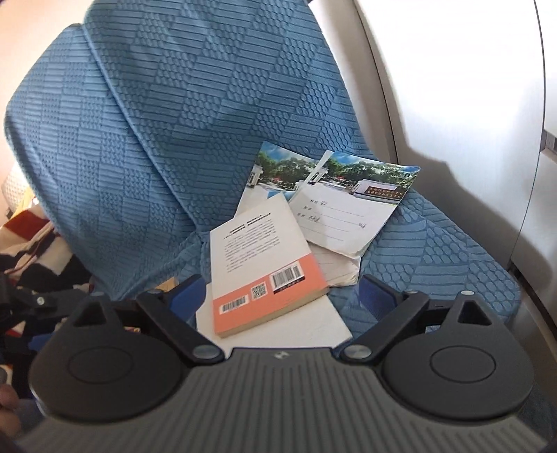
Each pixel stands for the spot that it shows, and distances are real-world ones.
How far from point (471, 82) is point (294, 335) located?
1.196 ft

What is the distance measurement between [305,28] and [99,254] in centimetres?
61.9

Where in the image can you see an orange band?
(264,303)

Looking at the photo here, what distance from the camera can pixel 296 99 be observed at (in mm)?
396

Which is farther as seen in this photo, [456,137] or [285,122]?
[285,122]

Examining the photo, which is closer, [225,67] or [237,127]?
[225,67]

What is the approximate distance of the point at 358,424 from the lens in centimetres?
3.5

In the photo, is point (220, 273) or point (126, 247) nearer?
point (220, 273)

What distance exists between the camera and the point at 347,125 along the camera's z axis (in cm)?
41.6

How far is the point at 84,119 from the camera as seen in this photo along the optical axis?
349 mm

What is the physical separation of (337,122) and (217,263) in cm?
30.2

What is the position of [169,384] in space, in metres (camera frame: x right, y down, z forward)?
(-0.024, 0.036, 0.043)

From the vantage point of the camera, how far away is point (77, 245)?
1.554 feet

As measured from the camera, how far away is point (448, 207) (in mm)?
416

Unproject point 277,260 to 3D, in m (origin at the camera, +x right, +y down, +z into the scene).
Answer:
(-0.007, 0.053, 0.322)

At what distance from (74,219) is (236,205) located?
38.9 centimetres

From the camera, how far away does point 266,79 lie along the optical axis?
1.204 feet

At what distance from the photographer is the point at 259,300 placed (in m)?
0.29
